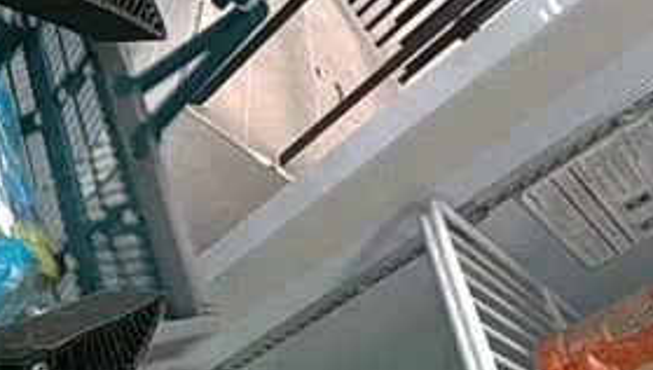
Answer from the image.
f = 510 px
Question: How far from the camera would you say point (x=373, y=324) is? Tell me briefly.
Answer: The depth is 17.9 in.

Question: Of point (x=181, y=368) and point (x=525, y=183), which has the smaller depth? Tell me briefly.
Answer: Point (x=525, y=183) sits closer.

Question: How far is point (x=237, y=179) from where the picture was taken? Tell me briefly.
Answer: About 49.8 in from the camera.

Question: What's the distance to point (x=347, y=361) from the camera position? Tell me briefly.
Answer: Somewhere near 19.6 in.

